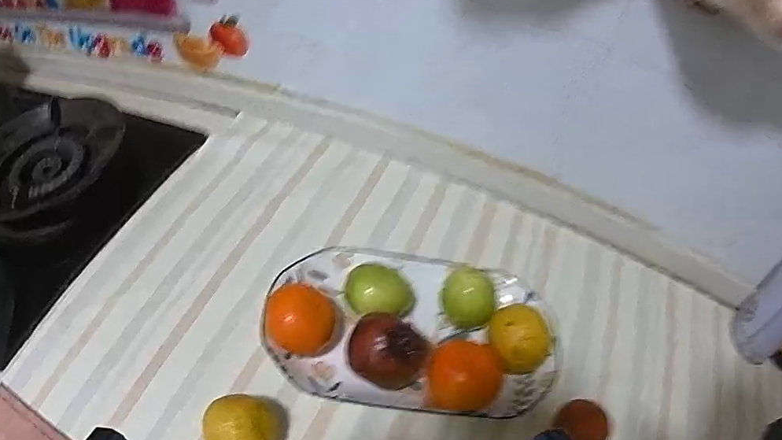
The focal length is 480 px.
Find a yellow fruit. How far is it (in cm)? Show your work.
Location: (241, 427)
Endpoints: (202, 429), (278, 429)
Span in pixels = 278 - 202 = 76 px
True span ≈ 5.9 cm
Depth = focal length · true span / span in pixels = 480 · 5.9 / 76 = 37.3 cm
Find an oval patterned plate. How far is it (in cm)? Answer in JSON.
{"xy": [530, 401], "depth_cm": 38.7}
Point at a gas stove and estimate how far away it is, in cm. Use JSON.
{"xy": [25, 195], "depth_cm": 51.2}
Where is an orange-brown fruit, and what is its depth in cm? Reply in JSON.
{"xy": [582, 425], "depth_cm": 35.4}
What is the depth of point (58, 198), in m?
0.503
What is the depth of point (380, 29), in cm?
47.0
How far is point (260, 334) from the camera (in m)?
0.447
